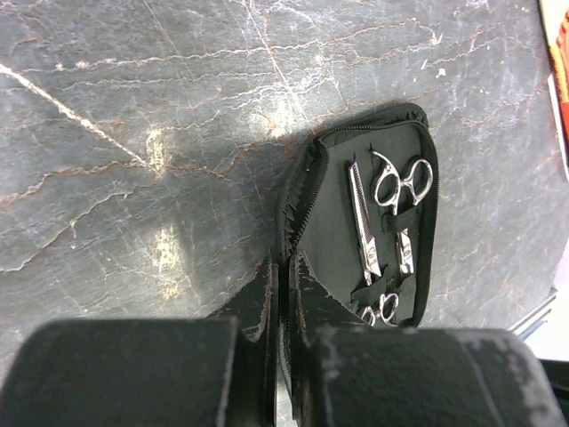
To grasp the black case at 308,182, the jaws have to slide right.
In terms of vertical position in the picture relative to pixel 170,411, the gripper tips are further up.
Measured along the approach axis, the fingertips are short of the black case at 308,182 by 56 millimeters.
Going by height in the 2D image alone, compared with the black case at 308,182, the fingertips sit lower.
